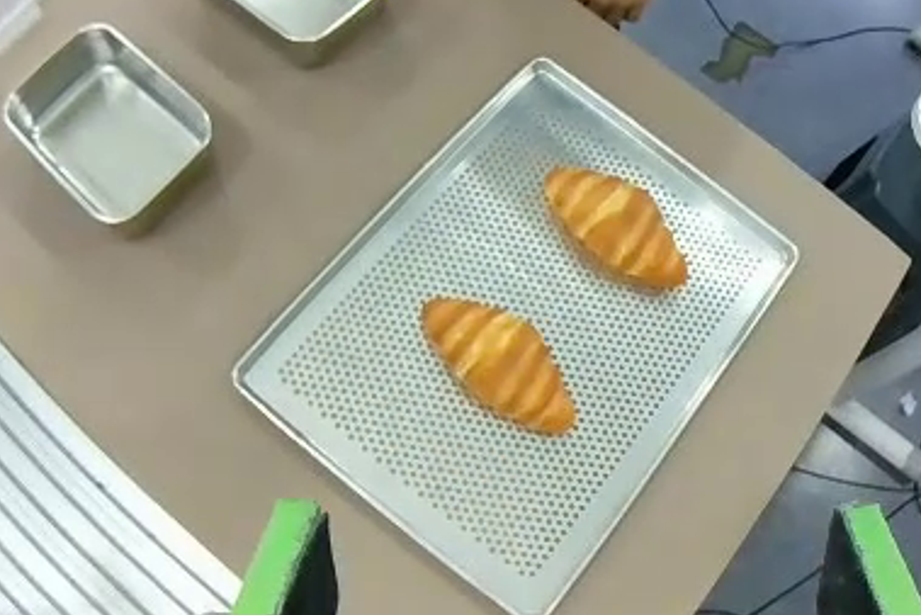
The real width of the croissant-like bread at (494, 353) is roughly 69 mm.
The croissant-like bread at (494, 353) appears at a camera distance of 658 mm.
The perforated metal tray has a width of 309 mm.
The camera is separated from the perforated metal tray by 665 mm.
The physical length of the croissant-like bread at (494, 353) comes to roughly 132 mm.
